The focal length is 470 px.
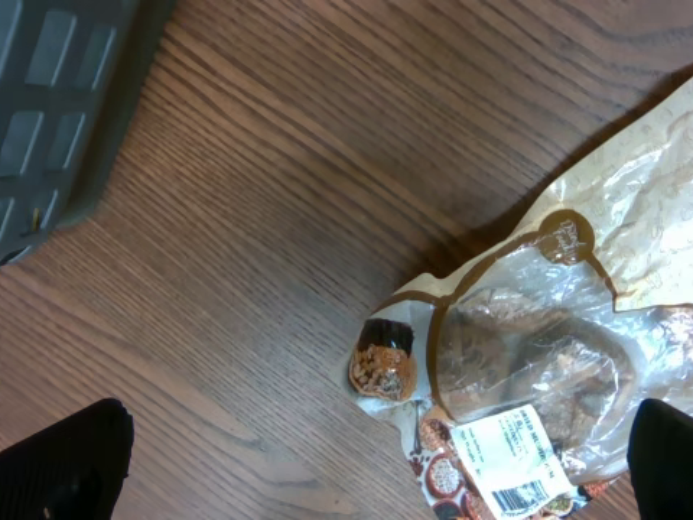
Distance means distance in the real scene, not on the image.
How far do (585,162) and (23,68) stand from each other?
208mm

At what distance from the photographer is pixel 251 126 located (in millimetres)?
233

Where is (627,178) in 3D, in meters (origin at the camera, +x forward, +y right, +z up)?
(0.176, 0.109, 0.032)

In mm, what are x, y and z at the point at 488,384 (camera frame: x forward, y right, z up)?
(200, 62, -54)

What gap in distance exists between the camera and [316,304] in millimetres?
244

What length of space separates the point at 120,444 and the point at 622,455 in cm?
20.3

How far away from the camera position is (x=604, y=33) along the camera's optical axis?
186 millimetres

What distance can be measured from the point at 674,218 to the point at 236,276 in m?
0.202

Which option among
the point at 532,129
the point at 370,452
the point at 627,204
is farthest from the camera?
the point at 370,452

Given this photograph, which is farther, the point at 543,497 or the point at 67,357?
the point at 67,357

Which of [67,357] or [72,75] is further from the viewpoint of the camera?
[67,357]

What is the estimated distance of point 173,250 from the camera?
25.9 cm

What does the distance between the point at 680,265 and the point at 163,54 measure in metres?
0.250

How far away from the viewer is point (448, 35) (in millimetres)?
201

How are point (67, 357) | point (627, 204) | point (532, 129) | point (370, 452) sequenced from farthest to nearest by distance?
1. point (67, 357)
2. point (370, 452)
3. point (532, 129)
4. point (627, 204)

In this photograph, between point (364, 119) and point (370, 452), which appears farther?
point (370, 452)

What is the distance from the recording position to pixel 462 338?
0.199 m

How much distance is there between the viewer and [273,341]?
10.03 inches

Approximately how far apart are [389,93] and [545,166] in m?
0.077

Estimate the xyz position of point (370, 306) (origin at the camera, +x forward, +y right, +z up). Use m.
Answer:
(0.237, 0.012, -0.024)

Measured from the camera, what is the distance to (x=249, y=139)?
235mm

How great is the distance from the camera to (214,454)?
0.281 m

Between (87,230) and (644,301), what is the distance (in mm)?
281
